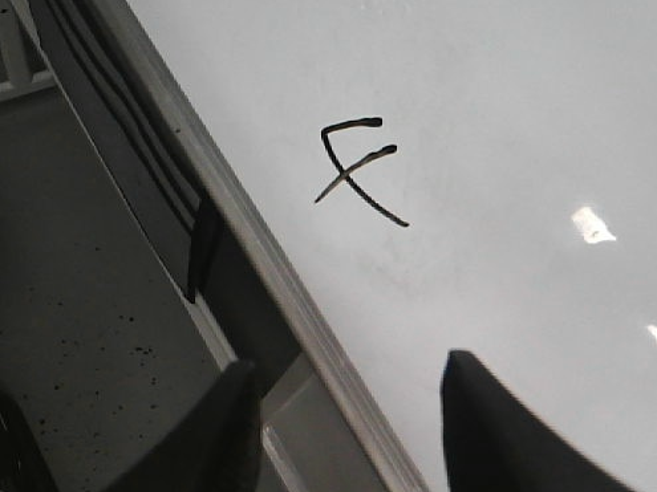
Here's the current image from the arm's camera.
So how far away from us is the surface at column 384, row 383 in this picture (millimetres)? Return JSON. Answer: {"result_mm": 336}
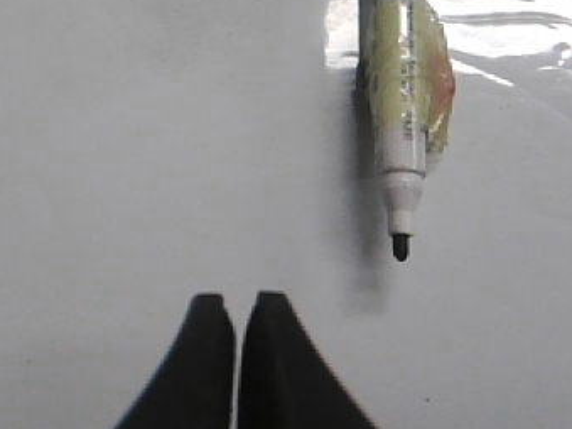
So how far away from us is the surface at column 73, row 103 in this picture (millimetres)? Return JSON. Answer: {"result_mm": 274}
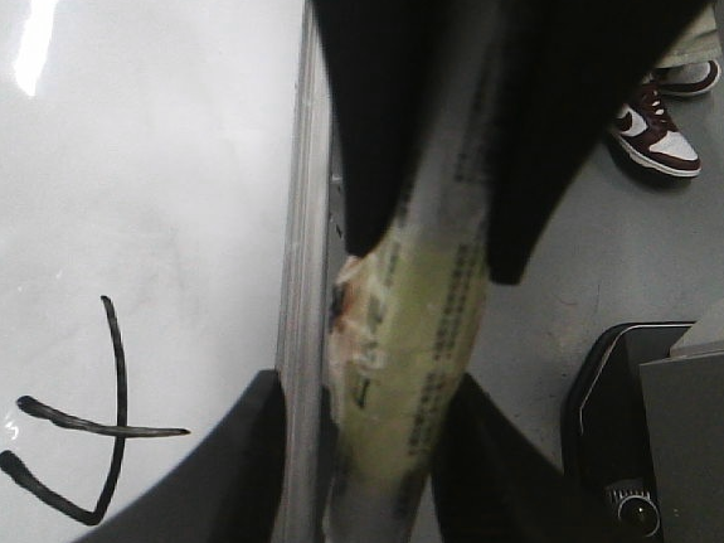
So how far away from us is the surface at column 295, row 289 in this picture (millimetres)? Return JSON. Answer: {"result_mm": 262}
